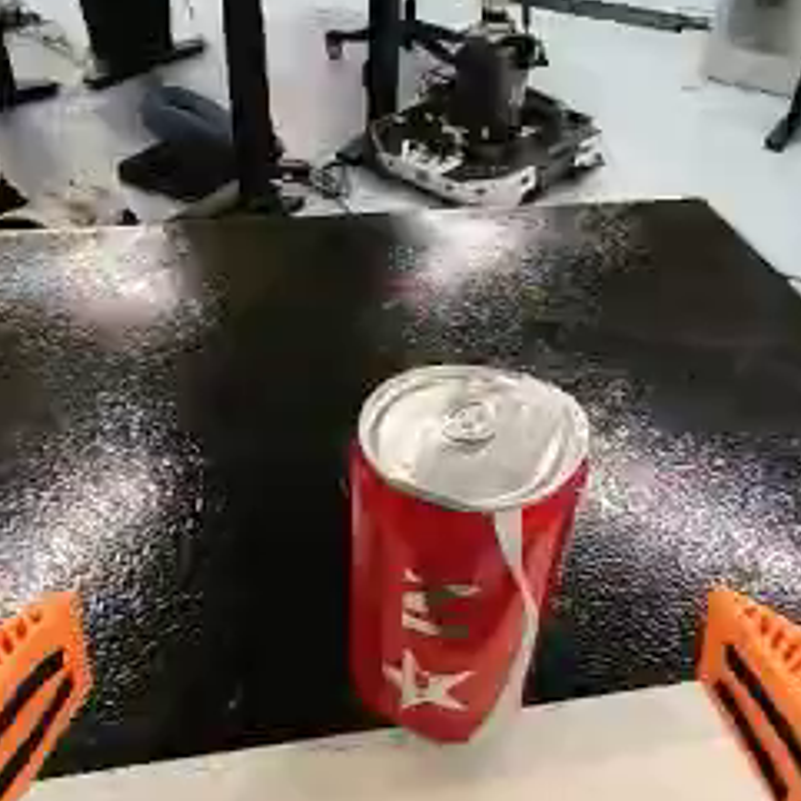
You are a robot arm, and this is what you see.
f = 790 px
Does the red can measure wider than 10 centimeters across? no
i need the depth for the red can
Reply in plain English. About 18.0 centimeters from the camera.
